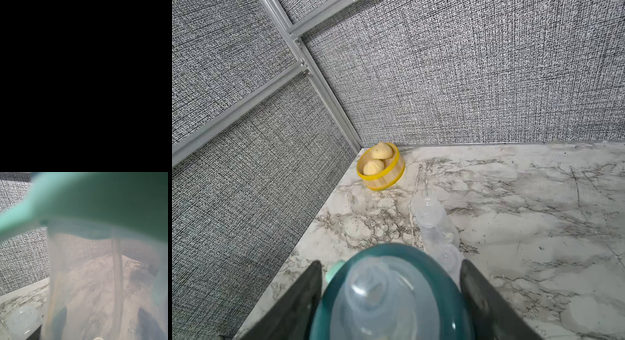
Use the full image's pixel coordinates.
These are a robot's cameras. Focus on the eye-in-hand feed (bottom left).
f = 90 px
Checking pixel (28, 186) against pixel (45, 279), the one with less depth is pixel (28, 186).
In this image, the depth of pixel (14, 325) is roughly 21.6 cm.
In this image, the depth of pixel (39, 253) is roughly 55.9 cm.
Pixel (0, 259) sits 50.2 cm from the camera.
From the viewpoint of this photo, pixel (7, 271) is 51.9 cm away.
